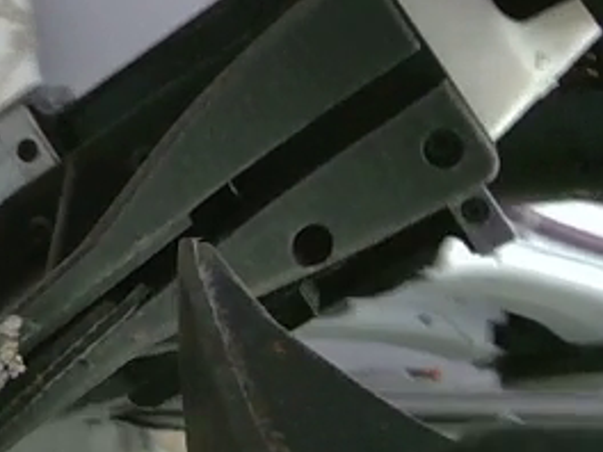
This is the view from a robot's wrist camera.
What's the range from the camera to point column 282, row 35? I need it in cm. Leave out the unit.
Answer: 19.5
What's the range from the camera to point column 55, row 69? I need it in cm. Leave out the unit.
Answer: 84.2
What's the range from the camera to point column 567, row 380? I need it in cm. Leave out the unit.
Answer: 54.1
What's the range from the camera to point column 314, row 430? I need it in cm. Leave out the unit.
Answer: 8.0
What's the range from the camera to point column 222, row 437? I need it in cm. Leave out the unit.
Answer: 8.7
